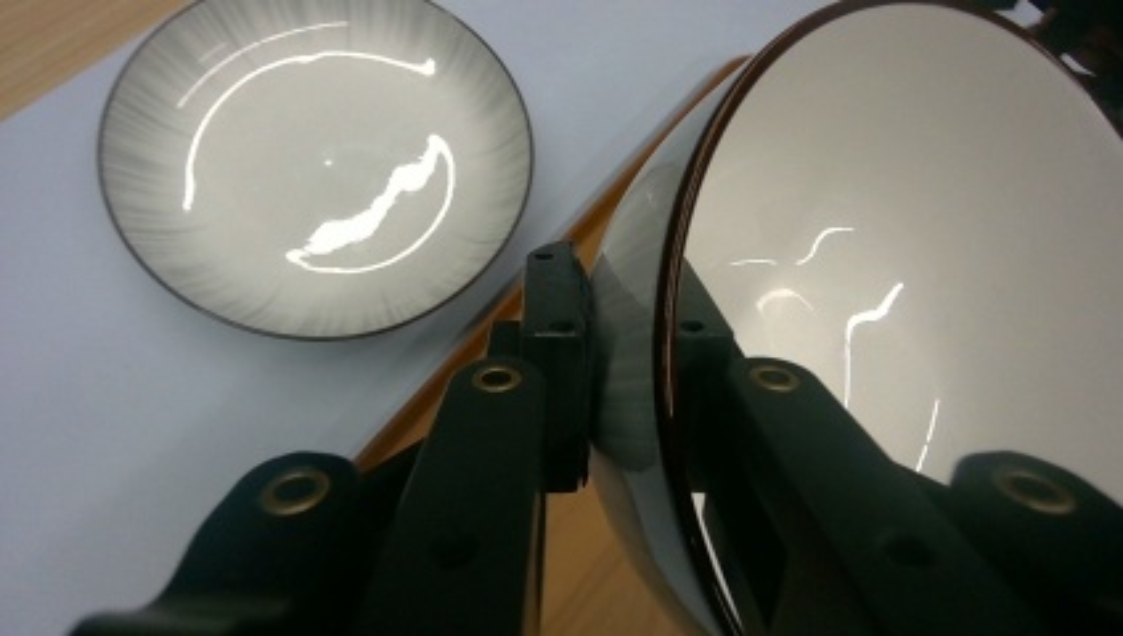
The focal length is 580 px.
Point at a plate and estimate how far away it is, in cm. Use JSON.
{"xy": [313, 160], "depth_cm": 27.7}
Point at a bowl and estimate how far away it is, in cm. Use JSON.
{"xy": [878, 192], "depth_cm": 13.9}
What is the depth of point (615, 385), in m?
0.086
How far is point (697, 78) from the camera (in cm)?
34.0
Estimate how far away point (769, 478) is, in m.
0.061
